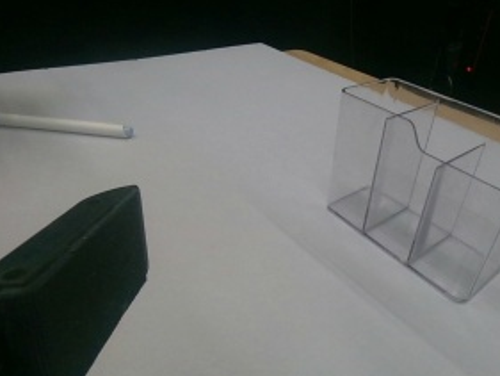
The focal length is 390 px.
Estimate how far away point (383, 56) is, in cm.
171.9
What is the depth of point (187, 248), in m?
0.268
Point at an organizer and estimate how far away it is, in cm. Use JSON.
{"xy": [438, 161], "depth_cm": 21.7}
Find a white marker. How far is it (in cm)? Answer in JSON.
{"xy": [8, 120], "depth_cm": 39.4}
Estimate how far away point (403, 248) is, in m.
0.265
